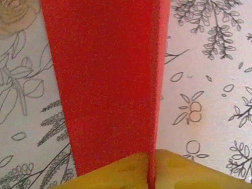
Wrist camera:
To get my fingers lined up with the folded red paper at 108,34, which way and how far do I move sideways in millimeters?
19 mm left.

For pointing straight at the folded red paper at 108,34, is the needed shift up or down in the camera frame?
Up.

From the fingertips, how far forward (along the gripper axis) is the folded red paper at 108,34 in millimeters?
Approx. 49 mm.

